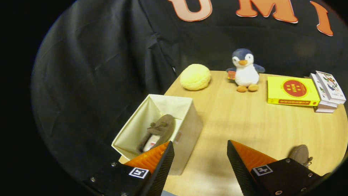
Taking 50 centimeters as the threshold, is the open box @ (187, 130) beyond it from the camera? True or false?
False.
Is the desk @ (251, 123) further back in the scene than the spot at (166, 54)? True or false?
False.
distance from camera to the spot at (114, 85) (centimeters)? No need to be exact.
79 centimeters.
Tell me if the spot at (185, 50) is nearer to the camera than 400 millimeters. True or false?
False.
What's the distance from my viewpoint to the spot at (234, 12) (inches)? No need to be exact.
16 inches.
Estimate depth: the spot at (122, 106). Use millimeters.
871 millimeters.
